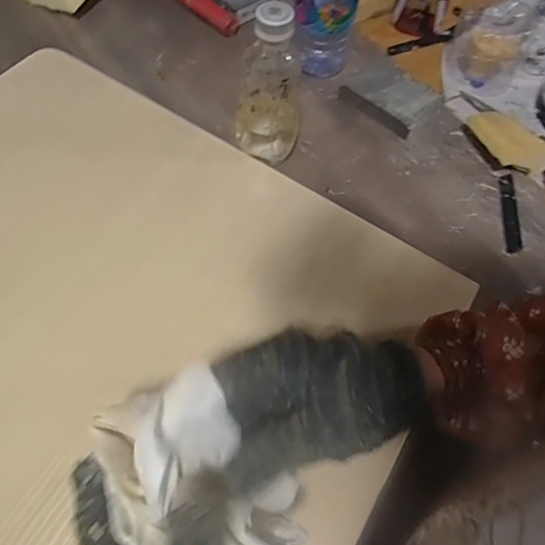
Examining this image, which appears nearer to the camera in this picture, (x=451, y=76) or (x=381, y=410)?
(x=381, y=410)

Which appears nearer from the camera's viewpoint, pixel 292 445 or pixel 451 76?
pixel 292 445

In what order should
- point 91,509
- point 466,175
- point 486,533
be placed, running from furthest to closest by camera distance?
point 466,175 → point 91,509 → point 486,533

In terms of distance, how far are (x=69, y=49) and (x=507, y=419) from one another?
22.85 inches

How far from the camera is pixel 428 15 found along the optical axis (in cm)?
56.5

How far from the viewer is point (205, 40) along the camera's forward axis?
1.817 feet

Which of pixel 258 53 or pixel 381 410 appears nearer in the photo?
pixel 381 410

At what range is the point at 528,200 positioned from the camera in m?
0.476

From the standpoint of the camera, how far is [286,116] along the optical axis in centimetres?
43.4

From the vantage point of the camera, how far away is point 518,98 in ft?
1.801

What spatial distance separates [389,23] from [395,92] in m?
0.176

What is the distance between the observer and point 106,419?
0.290 metres

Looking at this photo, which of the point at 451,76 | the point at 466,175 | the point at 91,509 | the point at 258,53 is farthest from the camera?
the point at 451,76

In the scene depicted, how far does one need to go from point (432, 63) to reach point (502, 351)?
0.438 m

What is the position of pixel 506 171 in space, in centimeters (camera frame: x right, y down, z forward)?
(25.0, -11.0, 48.4)

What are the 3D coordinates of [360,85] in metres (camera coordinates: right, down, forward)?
(0.100, -0.211, 0.498)

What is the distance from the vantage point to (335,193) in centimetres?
47.2

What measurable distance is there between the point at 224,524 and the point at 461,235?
13.16 inches

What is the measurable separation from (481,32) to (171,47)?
368mm

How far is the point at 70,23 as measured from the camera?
0.556 meters

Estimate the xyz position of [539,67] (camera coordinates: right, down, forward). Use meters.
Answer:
(0.335, -0.258, 0.553)

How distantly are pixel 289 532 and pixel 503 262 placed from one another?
30.9 cm

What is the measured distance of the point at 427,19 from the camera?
1.868ft
